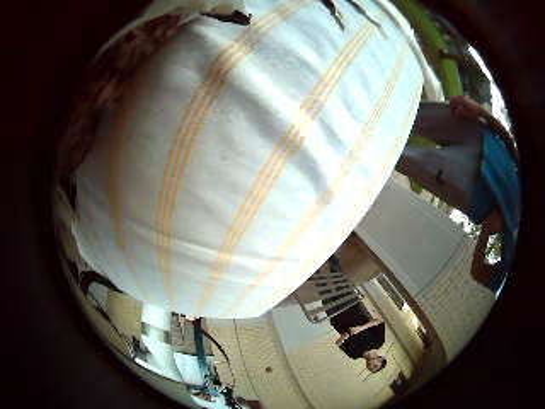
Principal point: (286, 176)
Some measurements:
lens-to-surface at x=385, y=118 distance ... 10.8 cm.
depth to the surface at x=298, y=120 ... 8.4 cm.
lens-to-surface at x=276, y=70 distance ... 6.4 cm.
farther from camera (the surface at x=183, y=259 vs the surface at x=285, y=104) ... The surface at x=183, y=259.
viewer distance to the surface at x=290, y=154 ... 9.4 cm.
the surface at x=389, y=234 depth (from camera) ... 109.4 cm.
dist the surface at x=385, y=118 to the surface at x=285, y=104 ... 12.0 cm.
